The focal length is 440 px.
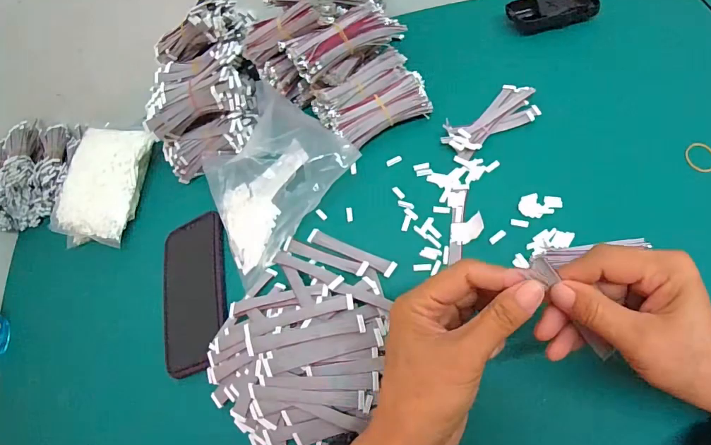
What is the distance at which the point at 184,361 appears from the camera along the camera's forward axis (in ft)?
1.207

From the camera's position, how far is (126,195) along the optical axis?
0.500 metres

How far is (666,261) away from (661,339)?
4.1cm

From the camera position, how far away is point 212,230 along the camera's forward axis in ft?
1.444

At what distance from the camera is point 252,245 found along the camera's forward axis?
40.4 cm

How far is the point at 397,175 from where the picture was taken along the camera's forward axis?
1.289 ft

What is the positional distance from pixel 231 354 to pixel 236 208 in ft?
0.478

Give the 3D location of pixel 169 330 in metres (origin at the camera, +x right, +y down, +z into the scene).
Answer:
(-0.188, 0.097, 0.392)

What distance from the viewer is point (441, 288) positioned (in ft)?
0.764

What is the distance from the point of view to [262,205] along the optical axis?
1.375 feet

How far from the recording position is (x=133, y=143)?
51.3cm

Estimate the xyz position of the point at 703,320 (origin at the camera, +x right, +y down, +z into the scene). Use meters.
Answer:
(0.173, 0.046, 0.162)

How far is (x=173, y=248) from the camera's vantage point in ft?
1.480

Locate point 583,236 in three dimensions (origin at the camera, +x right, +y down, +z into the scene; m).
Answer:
(0.175, 0.008, 0.302)
